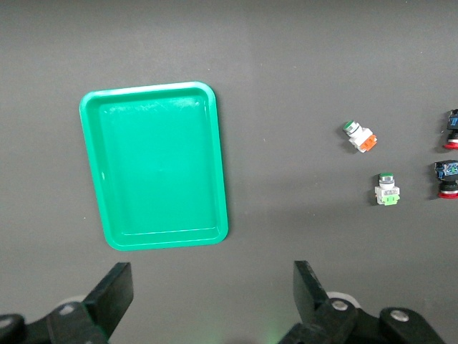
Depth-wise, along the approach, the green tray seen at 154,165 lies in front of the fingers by 41.8 cm.
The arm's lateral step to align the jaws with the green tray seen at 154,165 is 15.1 cm left.
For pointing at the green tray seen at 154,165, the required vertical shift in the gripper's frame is up.
